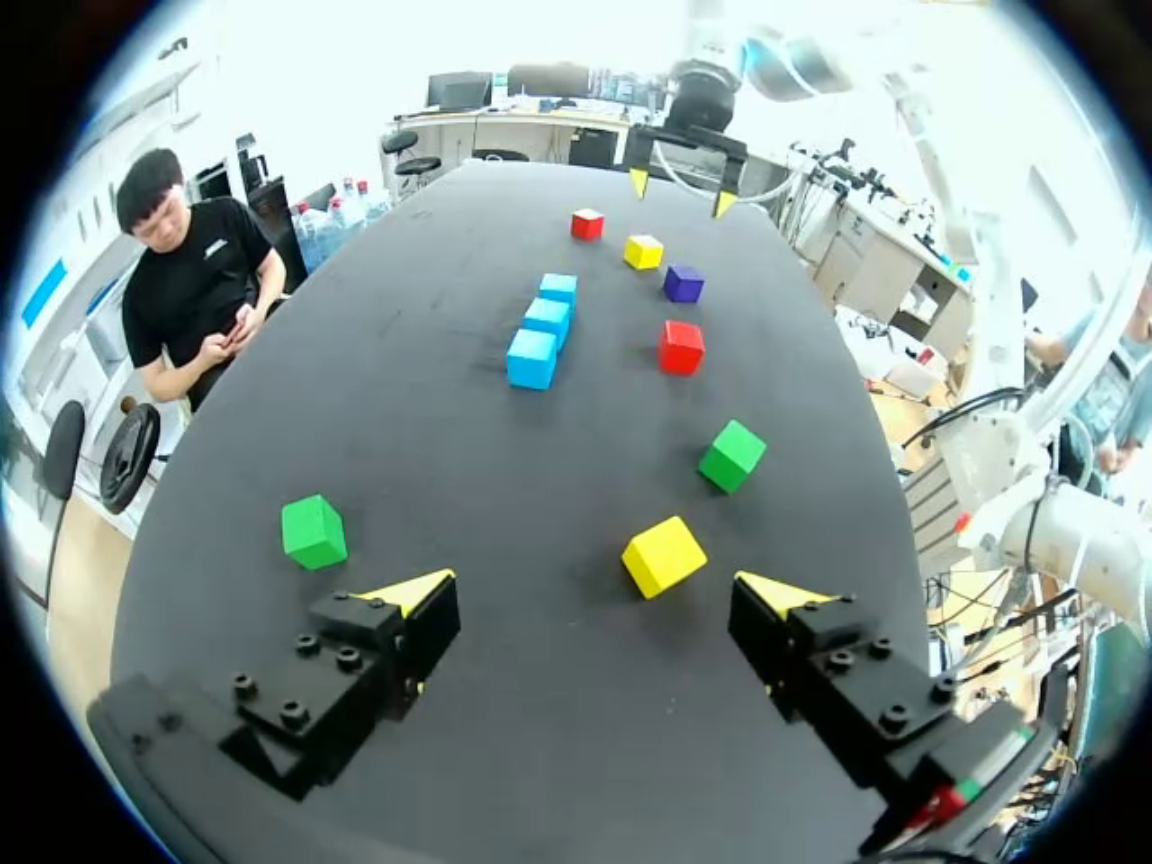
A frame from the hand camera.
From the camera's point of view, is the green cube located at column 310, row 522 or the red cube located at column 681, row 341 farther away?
red cube
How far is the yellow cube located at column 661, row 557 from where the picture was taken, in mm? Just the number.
182
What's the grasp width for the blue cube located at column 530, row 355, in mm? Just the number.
34
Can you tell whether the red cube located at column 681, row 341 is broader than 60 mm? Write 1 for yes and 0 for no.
0
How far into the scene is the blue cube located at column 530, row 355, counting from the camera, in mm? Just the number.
255
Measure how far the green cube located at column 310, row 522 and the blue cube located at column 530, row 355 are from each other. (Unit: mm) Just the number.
179
